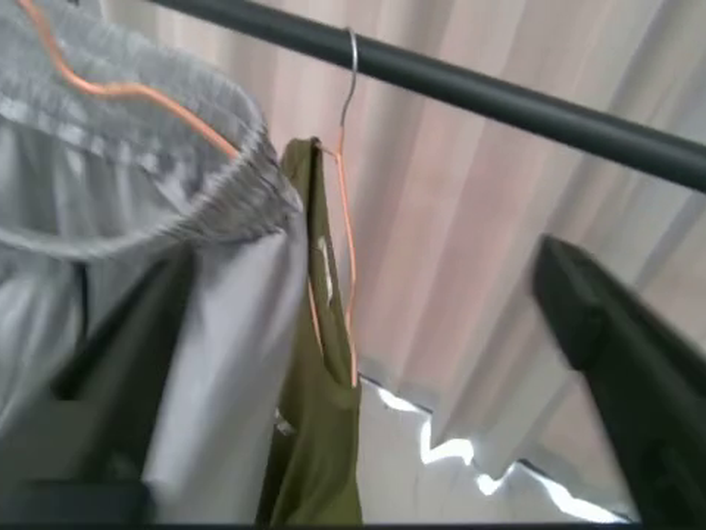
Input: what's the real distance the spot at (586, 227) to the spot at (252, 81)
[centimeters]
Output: 84.9 cm
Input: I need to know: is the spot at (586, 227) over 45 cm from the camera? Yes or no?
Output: Yes
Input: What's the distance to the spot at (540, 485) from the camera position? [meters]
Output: 1.417 m
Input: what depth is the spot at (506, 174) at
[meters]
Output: 1.016 m
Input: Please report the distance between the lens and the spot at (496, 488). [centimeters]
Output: 138.2 cm
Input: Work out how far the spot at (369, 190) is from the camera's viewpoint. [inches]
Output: 46.8 in
